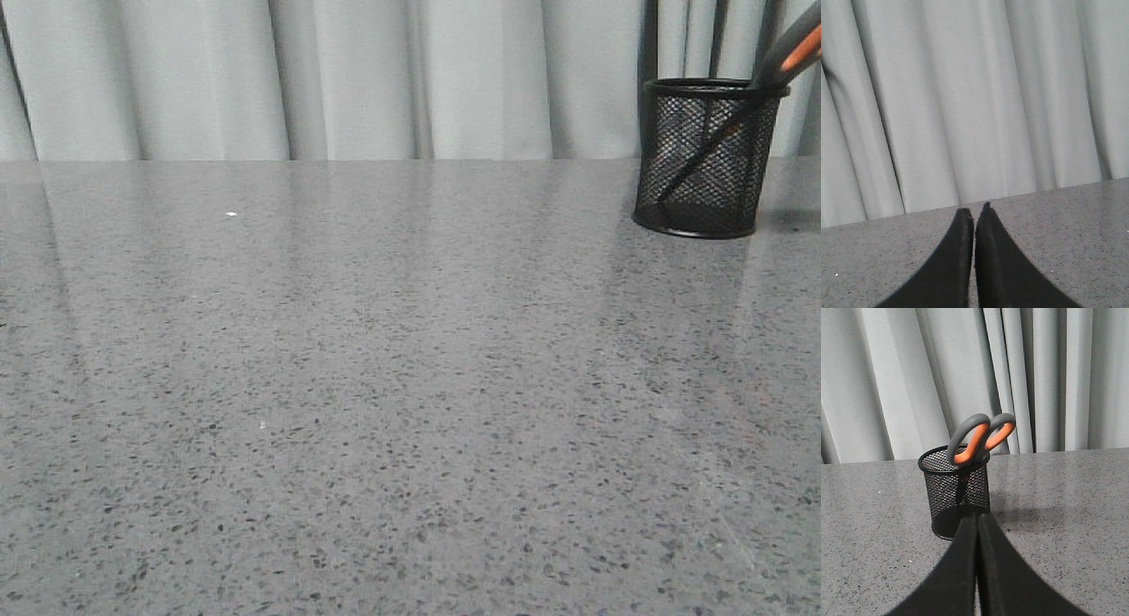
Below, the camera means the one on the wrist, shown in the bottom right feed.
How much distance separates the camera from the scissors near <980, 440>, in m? 0.319 m
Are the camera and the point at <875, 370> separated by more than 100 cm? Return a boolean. False
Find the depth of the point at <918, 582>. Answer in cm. 33.0 cm
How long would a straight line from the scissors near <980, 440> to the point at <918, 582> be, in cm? 15.9 cm
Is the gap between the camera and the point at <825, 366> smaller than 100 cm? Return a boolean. True
